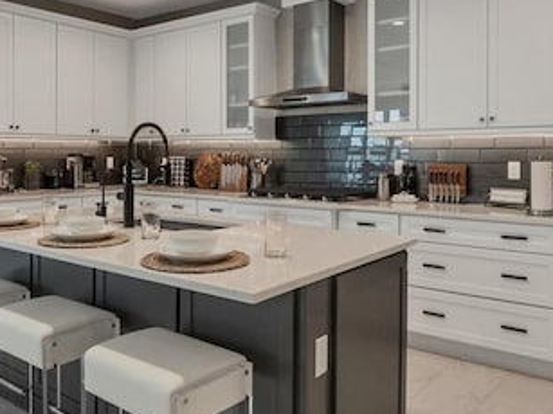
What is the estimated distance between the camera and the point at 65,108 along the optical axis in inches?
202

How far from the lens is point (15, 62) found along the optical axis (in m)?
4.67

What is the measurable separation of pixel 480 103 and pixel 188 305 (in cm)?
256

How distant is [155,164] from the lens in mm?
6114

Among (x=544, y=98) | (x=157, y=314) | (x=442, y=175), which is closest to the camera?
(x=157, y=314)

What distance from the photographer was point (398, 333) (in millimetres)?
2409

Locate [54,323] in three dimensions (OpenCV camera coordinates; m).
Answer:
(-0.81, 0.42, 2.04)

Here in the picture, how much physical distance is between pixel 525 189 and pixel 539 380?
3.92 feet

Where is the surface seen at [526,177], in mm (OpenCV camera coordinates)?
(1672, -215, 3882)

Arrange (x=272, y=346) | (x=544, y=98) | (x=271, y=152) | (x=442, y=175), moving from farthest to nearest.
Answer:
(x=271, y=152), (x=442, y=175), (x=544, y=98), (x=272, y=346)

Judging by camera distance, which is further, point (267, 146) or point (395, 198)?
point (267, 146)

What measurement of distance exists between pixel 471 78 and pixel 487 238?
3.54 feet

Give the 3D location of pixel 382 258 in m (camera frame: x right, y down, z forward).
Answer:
(0.41, 0.19, 2.25)

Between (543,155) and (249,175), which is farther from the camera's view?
(249,175)

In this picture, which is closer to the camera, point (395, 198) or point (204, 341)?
point (204, 341)

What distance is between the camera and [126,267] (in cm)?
179

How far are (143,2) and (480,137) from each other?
135 inches

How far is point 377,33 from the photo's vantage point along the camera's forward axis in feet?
13.5

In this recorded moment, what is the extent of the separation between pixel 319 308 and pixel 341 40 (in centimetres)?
317

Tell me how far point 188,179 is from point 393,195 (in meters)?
2.32

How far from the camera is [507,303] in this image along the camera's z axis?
11.2 ft

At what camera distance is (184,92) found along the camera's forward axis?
5350 mm

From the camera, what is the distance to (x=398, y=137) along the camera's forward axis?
4252 mm
